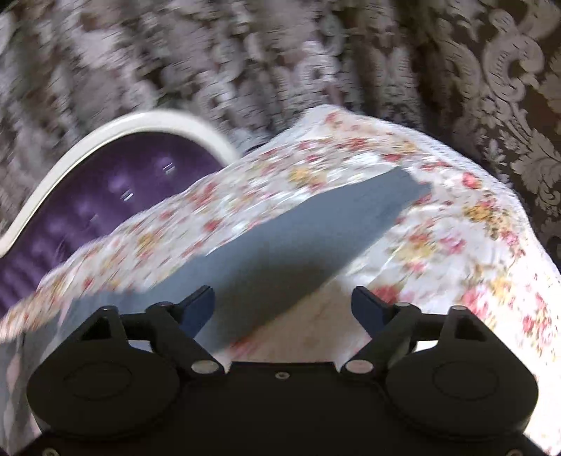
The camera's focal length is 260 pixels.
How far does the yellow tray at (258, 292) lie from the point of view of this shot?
no yellow tray in view
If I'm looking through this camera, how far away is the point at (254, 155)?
about 43.1 centimetres
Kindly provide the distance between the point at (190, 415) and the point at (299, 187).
about 28.4 centimetres
